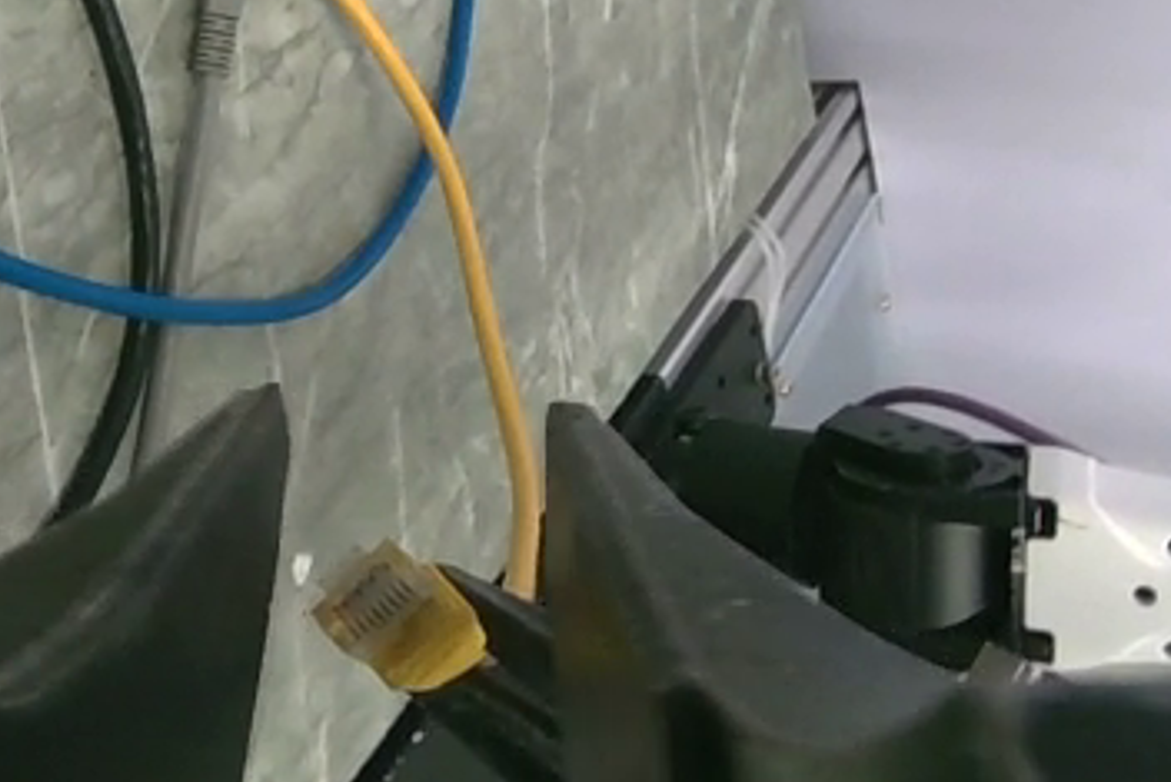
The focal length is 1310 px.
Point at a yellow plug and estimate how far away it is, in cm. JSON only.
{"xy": [387, 610], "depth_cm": 15.2}
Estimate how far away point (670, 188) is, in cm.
55.1
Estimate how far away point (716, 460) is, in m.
0.51
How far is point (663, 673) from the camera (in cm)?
7.2
